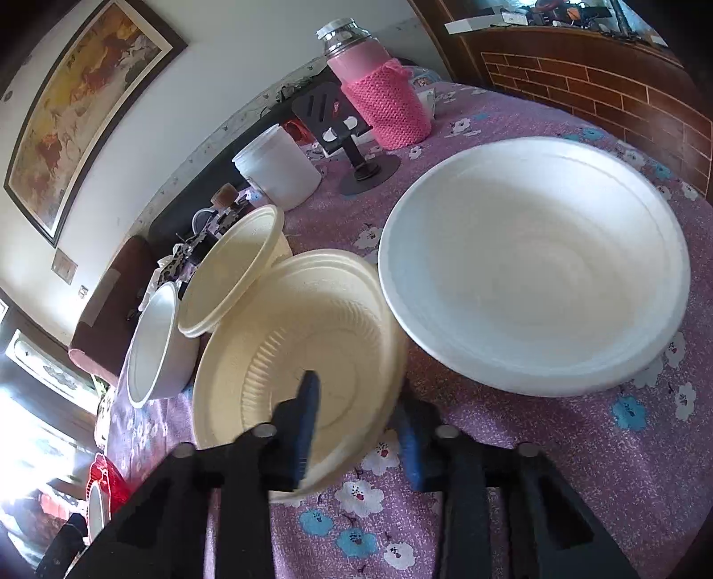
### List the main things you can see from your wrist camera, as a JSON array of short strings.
["gripper fingers", "white bowls", "cream bowls", "pink bottle with a metallic cap", "white tub", "black stand", "floral tablecloth", "framed picture", "brown chair back", "red object"]

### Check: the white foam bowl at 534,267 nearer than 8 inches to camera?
Yep

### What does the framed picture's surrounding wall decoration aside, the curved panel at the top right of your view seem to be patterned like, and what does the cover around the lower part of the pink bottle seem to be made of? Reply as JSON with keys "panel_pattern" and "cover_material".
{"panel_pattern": "brick", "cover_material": "knitted or crocheted yarn"}

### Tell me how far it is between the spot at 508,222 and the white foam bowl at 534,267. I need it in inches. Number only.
1.6

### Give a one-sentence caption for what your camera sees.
A gripper reaches over a purple floral tablecloth toward a cream bowl among several other bowls.

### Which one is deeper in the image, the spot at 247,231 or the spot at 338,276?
spot at 247,231

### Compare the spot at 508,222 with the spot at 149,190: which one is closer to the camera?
spot at 508,222

